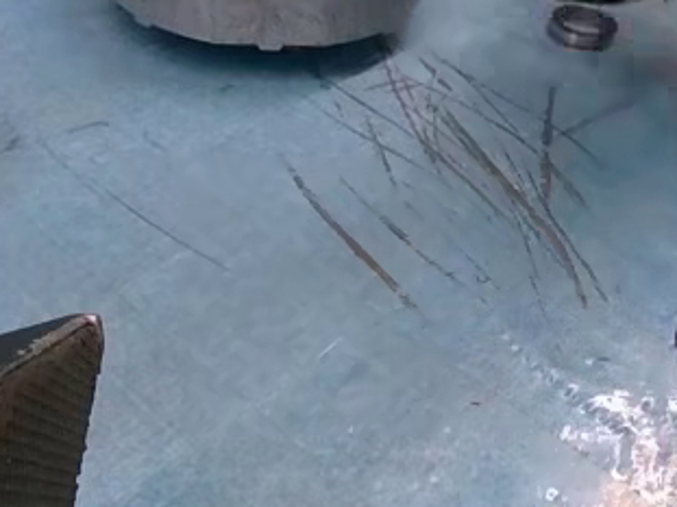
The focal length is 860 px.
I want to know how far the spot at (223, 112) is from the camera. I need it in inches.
8.5
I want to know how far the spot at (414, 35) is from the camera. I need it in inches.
10.0
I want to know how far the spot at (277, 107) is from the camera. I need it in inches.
8.6
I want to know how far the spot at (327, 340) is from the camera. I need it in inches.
6.3
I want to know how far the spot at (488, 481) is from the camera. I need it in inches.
5.5
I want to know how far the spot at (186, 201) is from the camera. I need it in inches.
7.4
